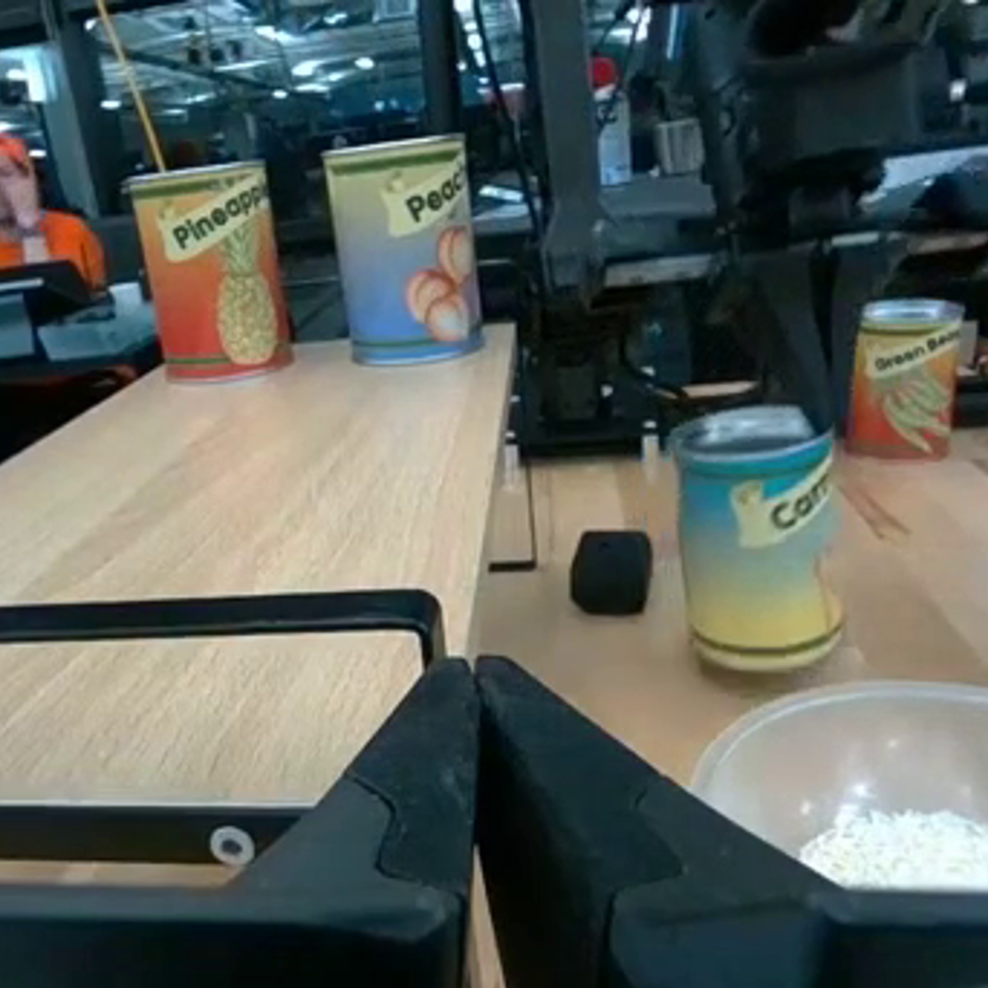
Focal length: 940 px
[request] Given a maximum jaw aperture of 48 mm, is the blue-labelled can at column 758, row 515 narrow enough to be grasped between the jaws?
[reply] No.
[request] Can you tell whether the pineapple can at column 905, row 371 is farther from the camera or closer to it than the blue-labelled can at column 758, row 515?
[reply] Farther.
